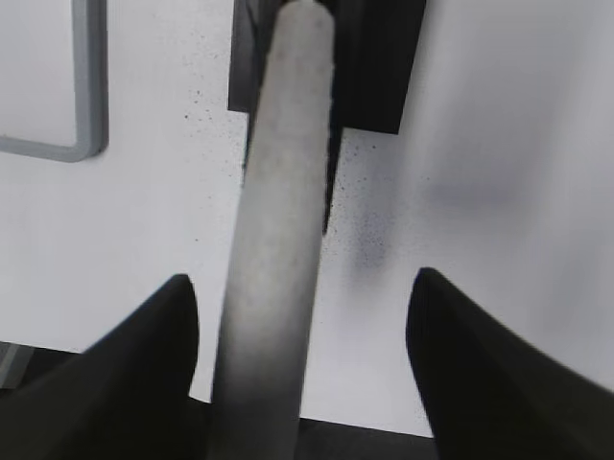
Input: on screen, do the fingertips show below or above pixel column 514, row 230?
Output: Below.
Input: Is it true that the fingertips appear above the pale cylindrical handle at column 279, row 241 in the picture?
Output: No.
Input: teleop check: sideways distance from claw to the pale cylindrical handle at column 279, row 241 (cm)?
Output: 0.5 cm left.
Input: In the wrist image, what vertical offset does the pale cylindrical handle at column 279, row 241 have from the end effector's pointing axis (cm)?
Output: 3.6 cm up.
